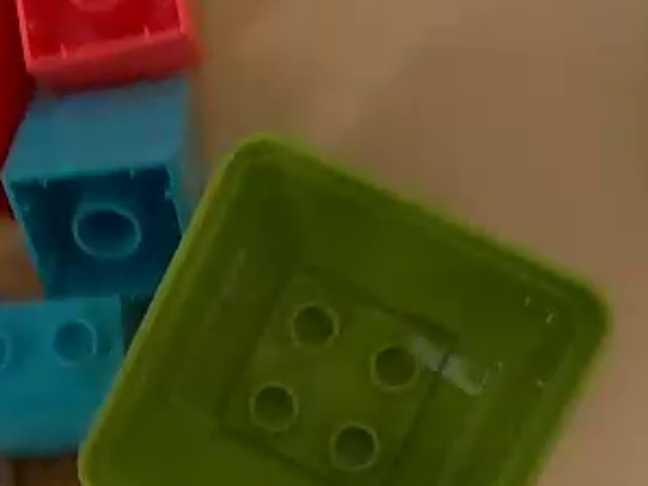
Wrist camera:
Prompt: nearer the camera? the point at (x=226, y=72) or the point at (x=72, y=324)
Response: the point at (x=72, y=324)

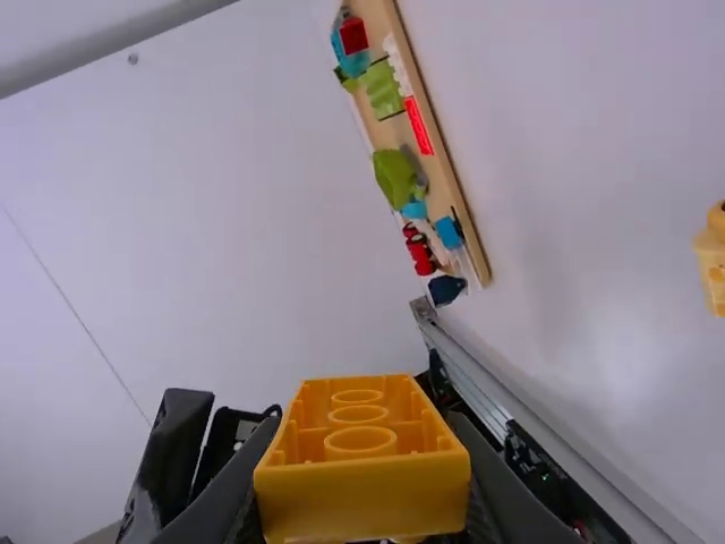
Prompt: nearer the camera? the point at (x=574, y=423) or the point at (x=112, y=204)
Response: the point at (x=574, y=423)

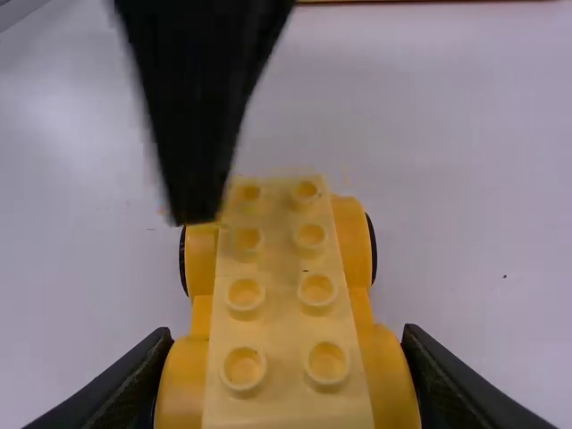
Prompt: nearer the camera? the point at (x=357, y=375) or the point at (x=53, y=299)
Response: the point at (x=357, y=375)

